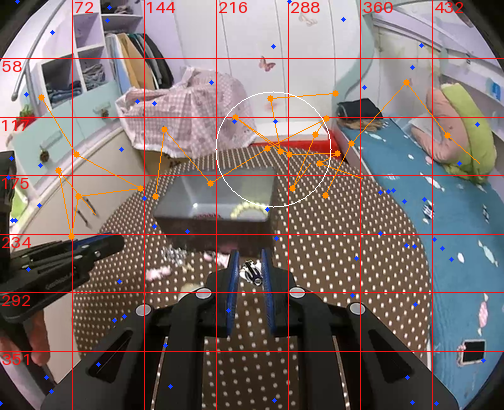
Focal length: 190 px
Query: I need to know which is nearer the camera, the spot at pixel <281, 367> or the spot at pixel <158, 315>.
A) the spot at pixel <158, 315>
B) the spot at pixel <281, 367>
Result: A)
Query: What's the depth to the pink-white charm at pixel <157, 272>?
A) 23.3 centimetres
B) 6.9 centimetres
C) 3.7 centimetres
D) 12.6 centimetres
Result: A)
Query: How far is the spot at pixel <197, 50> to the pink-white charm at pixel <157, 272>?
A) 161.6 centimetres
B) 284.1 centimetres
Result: A)
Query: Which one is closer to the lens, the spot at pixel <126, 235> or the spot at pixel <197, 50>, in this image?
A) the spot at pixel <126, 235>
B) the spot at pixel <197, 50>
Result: A)
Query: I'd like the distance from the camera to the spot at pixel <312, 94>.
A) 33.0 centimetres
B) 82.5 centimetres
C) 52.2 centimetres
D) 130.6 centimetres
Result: D)
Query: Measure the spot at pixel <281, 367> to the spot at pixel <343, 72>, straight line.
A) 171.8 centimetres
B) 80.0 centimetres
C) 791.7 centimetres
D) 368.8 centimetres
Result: A)
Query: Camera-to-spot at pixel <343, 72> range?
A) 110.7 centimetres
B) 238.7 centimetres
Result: A)
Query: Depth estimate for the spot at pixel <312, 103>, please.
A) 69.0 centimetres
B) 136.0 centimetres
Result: B)
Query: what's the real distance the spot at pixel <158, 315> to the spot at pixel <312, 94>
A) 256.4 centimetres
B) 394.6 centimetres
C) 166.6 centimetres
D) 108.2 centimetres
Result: C)
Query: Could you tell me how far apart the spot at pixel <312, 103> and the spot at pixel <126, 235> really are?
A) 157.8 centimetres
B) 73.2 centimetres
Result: A)
